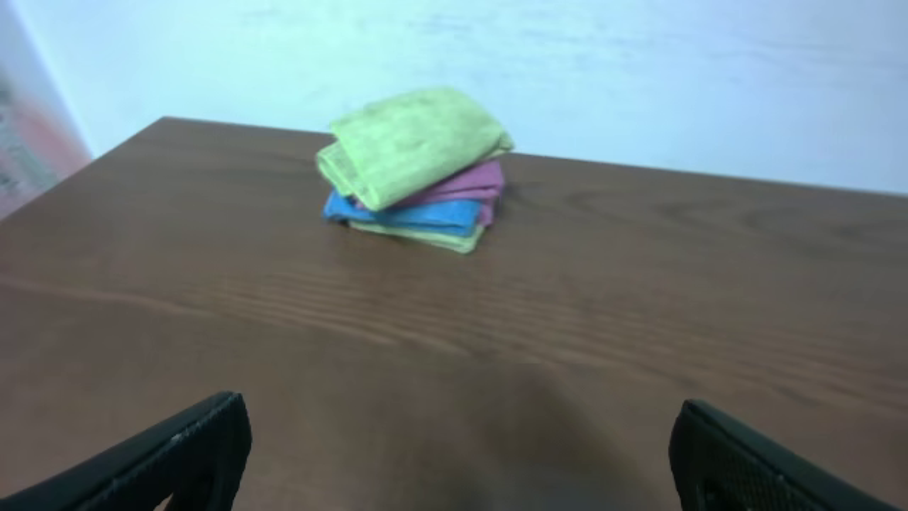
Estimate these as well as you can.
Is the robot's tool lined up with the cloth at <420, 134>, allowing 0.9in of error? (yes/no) No
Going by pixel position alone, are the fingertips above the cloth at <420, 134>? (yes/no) No
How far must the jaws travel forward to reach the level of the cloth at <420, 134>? 14.6in
